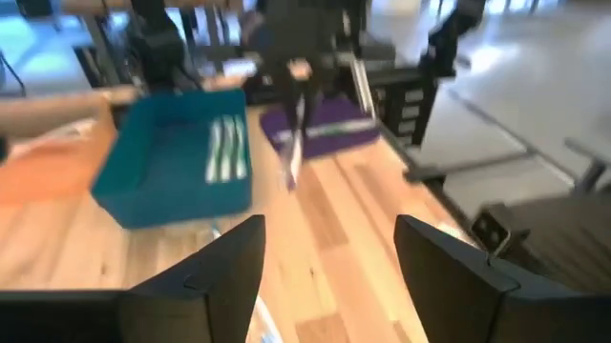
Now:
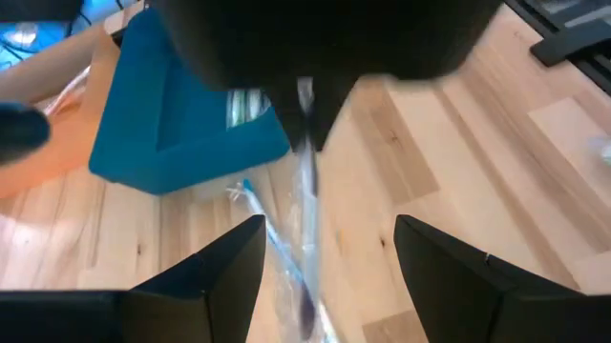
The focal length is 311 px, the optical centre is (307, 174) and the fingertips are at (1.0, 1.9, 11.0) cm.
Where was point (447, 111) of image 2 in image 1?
[355, 198]
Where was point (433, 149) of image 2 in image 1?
[347, 219]
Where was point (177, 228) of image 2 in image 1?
[145, 256]
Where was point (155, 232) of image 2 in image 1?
[121, 258]
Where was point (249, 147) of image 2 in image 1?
[224, 198]
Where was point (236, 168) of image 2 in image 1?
[205, 214]
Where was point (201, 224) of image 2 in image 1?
[169, 254]
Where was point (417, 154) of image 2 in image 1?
[337, 221]
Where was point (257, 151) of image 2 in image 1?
[225, 203]
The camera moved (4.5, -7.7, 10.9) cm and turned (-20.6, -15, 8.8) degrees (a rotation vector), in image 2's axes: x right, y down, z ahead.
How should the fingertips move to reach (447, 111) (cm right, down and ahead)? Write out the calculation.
Same point in image 1: (355, 198)
Lens distortion: small
Corrected for the turn = (355, 198) rotated by (20.6, 15, -8.8) degrees = (443, 65)
Disparity in y = 65 − 111 = -46 px
Pixels from centre = 65 − 174 = -109 px
Depth = (focal length × move down − pixels from centre × move ahead) / disparity = (311 × (-7.7) − (-109) × 10.9) / (-46) = (-2394.7 − (-1188.1)) / (-46) = -1206.6 / (-46) = 26.2 cm
Right of the camera = (x − centre x) × depth / focal length = (447 − 307) × 26.2 / 311 = 11.8 cm
Down from the camera = (y − centre y) × depth / focal length = (111 − 174) × 26.2 / 311 = -5.3 cm
Offset = (right, down, depth) − fingertips = (11.8, -5.3, 26.2) − (1.0, 1.9, 11.0) = (10.8, -7.2, 15.2) cm
Would the fingertips close on that exact spot? no
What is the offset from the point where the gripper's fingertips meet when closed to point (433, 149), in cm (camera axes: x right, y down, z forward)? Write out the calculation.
Same point in image 1: (347, 219)
Lens distortion: small
Corrected for the turn = (347, 219) rotated by (20.6, 15, -8.8) degrees = (435, 91)
Disparity in y = 91 − 149 = -58 px
Pixels from centre = 91 − 174 = -83 px
Depth = (focal length × move down − pixels from centre × move ahead) / disparity = (311 × (-7.7) − (-83) × 10.9) / (-58) = (-2394.7 − (-904.7)) / (-58) = -1490 / (-58) = 25.7 cm
Right of the camera ≈ 10.6 cm
Down from the camera ≈ -2.1 cm
Offset = (right, down, depth) − fingertips = (10.6, -2.1, 25.7) − (1.0, 1.9, 11.0) = (9.6, -4.0, 14.7) cm
Would the fingertips close on that exact spot? no
